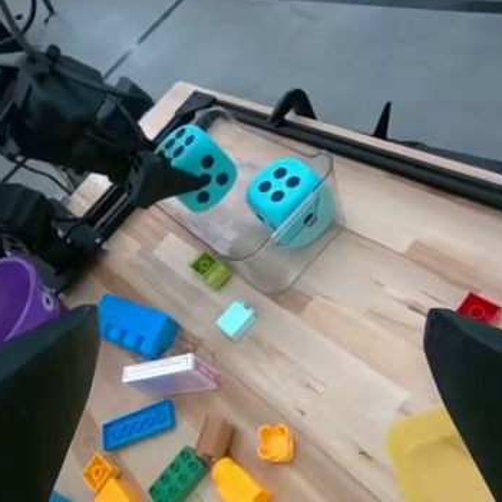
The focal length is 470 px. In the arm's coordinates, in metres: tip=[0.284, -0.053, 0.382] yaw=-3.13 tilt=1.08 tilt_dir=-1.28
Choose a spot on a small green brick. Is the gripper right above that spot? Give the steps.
Small green brick: pixel (181, 478)
Where the gripper would land: below the picture
Offset right in the picture ≈ -0.246 m
Offset up in the picture ≈ 0.052 m
Picture right, in the arm's axes = (cos(yaw), sin(yaw)) = (cos(-3.13), sin(-3.13)) = (-1.000, -0.012)
Picture up, in the arm's axes = (-sin(yaw), cos(yaw)) = (0.012, -1.000)
Move = offset right · picture right + offset up · picture up = -0.246 · (-1.000, -0.012) + 0.052 · (0.012, -1.000) = (0.247, -0.049) m
Goal = tip + move = (0.284, -0.053) + (0.247, -0.049) = (0.531, -0.102) m
Distance to move = √(0.247² + (-0.049)²) = 0.252 m
Lined up (within 0.02 m)? 0.252 ≥ 0.02, so no
